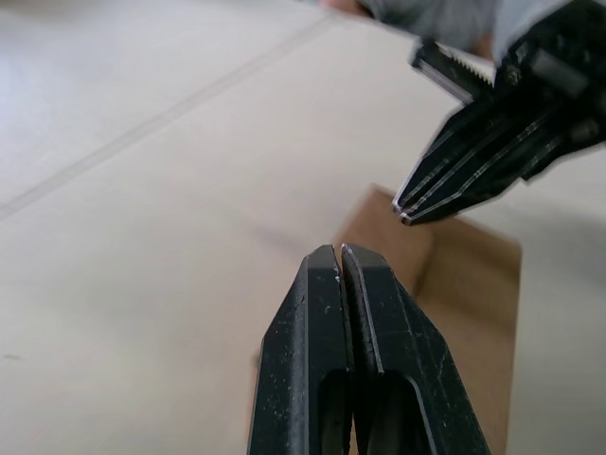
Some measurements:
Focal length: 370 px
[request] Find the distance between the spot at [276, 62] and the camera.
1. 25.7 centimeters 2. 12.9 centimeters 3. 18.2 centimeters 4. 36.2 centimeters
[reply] 4
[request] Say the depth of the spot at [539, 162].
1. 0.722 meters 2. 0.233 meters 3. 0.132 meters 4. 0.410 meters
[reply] 3
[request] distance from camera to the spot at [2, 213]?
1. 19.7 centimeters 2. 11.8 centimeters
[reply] 1
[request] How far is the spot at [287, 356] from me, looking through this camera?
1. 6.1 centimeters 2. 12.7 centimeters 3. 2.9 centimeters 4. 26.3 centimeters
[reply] 1
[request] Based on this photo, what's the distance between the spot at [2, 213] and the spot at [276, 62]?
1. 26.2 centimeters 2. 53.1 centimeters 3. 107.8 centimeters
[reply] 1
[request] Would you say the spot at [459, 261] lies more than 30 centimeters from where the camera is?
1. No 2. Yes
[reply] 1
